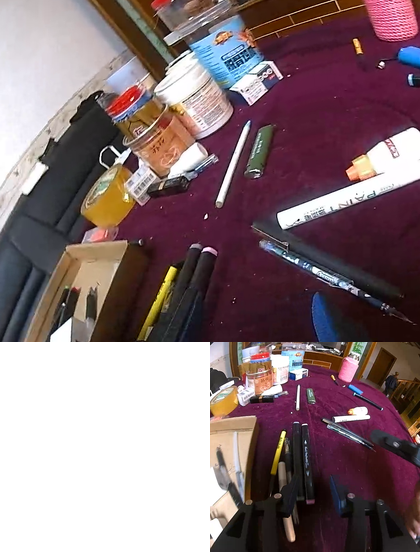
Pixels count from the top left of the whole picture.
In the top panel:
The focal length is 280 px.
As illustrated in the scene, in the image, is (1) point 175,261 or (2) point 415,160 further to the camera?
(1) point 175,261

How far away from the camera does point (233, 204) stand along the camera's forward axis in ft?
0.942

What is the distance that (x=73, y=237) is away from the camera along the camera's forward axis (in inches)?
45.67

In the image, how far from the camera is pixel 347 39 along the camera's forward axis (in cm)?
42.4

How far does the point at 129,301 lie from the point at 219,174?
182mm

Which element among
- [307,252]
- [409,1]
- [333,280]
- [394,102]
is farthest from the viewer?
[409,1]

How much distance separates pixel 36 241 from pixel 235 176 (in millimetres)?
1155

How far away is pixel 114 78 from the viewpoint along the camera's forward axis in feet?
1.582

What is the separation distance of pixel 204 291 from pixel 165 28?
147.6 cm

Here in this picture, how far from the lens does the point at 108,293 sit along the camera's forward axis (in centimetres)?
25.1

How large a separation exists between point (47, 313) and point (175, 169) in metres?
0.308

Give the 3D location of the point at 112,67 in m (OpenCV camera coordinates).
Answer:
(-0.674, -0.714, 1.739)

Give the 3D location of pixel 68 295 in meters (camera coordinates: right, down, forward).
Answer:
(-0.223, 0.172, 0.354)

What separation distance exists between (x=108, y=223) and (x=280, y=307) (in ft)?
1.107

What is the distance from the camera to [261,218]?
0.820 feet

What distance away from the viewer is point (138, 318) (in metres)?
0.255

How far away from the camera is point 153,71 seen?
168.2cm

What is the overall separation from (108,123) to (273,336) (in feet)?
4.797

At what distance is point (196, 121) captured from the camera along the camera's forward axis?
423 millimetres

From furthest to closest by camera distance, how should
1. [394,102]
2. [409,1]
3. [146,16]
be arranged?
[146,16] → [409,1] → [394,102]

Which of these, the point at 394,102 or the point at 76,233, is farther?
the point at 76,233

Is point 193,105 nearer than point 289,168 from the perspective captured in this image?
No

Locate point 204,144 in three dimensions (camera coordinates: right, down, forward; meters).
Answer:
(-0.009, -0.041, 0.430)
